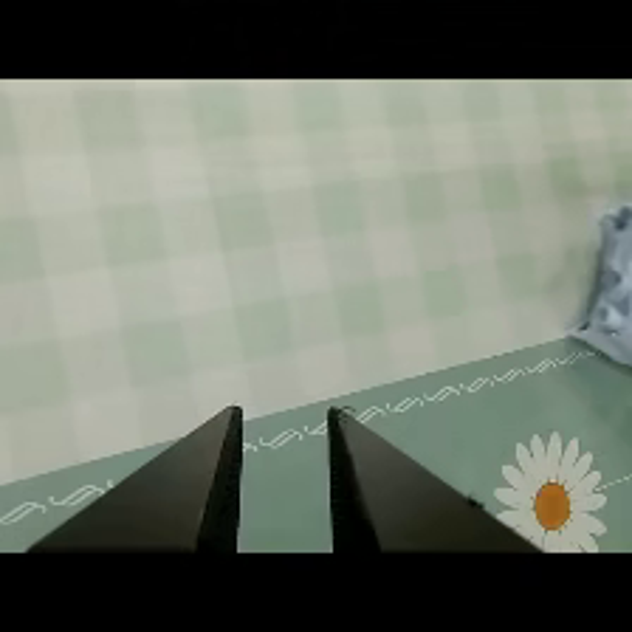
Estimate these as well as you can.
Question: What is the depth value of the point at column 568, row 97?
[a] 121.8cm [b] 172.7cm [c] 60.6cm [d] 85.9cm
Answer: [c]

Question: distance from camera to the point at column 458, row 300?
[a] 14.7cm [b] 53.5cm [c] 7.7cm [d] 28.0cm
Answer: [b]

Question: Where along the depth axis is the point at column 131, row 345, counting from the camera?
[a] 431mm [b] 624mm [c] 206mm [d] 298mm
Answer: [a]

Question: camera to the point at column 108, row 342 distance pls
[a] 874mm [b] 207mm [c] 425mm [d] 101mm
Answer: [c]

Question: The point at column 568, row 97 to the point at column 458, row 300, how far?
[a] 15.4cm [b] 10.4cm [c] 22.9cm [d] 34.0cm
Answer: [c]

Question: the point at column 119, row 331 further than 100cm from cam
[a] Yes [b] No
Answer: [b]

